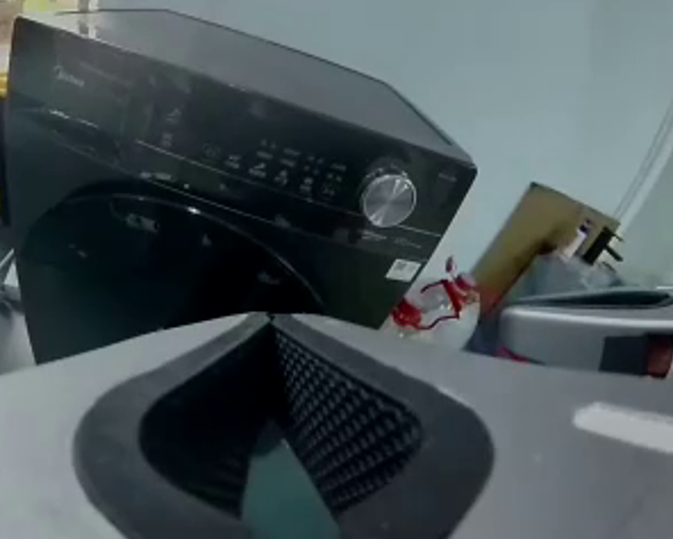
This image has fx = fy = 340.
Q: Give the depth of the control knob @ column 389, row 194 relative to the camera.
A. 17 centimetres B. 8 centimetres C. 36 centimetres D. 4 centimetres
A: C
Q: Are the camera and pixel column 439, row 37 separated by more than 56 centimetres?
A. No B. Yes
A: B
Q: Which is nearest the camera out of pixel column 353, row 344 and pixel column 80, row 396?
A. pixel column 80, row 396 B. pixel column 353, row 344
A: A
